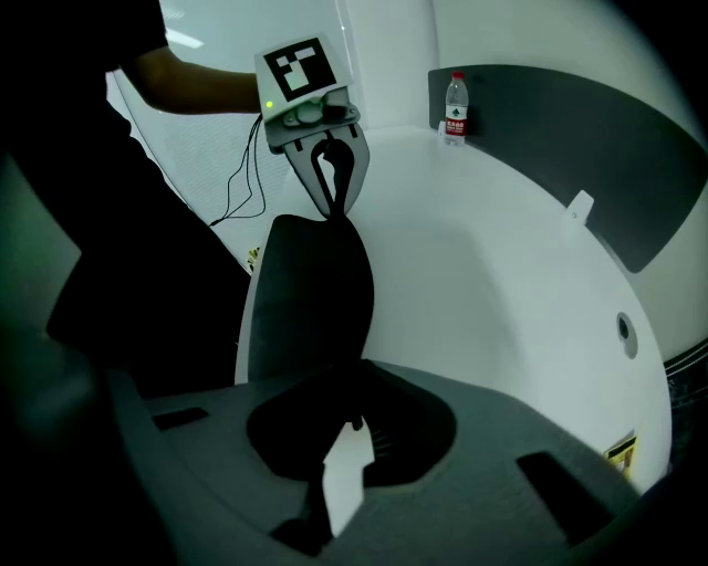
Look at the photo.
In camera coordinates, point x=459, y=316 has a depth of 13.3 cm.
The distance of point x=241, y=342 from point x=420, y=310 is about 19.3 cm.
The depth of point x=420, y=310 is 14.4 cm.
The range from the camera to point x=407, y=304 is 15.0 cm.
Comparing point x=376, y=326 with point x=428, y=146, the nearer to the camera is point x=376, y=326.
Measured from the camera, point x=241, y=342 is 15.9 cm away.
In this image, the depth of point x=272, y=282 is roughly 16.0 cm.
